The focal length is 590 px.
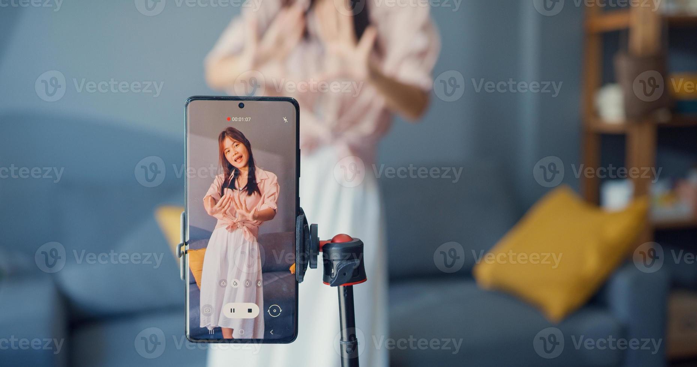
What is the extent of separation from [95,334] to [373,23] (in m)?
1.17

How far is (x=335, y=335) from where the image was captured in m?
0.97

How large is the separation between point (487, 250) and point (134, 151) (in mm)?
1329

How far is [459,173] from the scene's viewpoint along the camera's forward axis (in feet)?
7.34

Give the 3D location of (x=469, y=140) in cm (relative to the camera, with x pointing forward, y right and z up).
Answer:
(244, 50, 18)

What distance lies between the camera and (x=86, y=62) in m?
1.97

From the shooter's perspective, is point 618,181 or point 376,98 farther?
point 618,181

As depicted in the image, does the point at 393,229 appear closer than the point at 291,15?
No

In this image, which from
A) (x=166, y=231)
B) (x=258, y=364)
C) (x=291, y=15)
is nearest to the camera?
(x=258, y=364)

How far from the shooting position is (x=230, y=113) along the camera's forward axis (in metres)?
0.54

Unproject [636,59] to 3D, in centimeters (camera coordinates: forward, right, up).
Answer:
(206, 101, 43)

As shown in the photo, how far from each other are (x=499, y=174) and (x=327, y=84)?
1.29 m

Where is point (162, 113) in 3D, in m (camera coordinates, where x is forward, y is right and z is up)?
(2.07, -0.65, 0.25)

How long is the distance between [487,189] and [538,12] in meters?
0.76

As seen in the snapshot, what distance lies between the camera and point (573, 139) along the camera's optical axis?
2453mm

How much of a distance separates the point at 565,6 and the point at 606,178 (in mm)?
743

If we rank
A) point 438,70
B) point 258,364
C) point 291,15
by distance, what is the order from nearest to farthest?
point 258,364 → point 291,15 → point 438,70

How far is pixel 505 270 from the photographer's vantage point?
1.92 metres

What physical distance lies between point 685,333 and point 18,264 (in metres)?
2.35

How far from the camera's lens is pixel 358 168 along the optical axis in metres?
1.13

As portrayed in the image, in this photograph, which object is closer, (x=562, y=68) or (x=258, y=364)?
(x=258, y=364)

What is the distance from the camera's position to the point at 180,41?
2057mm

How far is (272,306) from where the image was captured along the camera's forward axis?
0.53 meters
